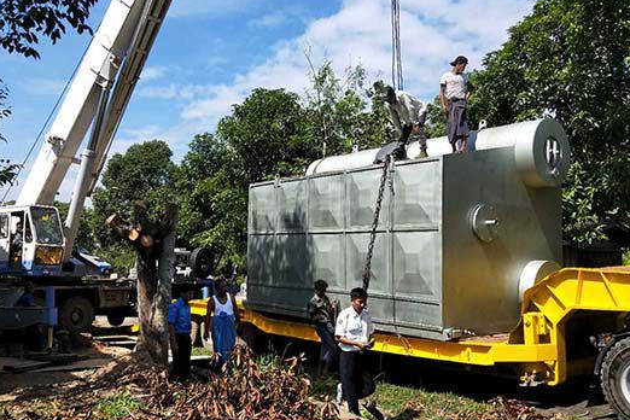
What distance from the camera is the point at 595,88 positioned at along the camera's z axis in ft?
41.0

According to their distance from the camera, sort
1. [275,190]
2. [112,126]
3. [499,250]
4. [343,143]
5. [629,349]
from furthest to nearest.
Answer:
[343,143], [112,126], [275,190], [499,250], [629,349]

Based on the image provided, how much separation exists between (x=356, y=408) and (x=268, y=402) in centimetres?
119

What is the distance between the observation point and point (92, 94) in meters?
14.2

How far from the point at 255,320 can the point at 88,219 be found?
33262 millimetres

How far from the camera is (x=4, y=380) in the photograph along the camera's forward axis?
10494mm

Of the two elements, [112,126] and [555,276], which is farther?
[112,126]

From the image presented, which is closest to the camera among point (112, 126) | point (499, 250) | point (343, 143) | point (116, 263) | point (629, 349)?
point (629, 349)

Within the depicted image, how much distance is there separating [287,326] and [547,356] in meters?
4.50

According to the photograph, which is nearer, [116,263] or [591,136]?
[591,136]

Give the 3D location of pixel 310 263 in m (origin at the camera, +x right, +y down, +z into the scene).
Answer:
(-0.07, 0.85, 10.89)

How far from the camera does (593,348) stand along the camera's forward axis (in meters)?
8.83

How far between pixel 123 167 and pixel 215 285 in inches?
1389

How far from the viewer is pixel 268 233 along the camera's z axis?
12020 millimetres

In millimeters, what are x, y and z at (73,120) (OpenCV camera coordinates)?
(-5028, -1869, 14261)

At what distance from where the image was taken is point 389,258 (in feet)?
30.8

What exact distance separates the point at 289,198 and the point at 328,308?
2833mm

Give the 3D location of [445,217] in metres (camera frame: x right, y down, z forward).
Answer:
(1.65, 0.10, 8.62)

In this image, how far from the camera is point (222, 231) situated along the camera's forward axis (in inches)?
921

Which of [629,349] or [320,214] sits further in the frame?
[320,214]

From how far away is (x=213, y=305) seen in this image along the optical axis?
32.1ft

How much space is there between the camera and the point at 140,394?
8.33 metres

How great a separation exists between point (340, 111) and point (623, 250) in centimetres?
1011
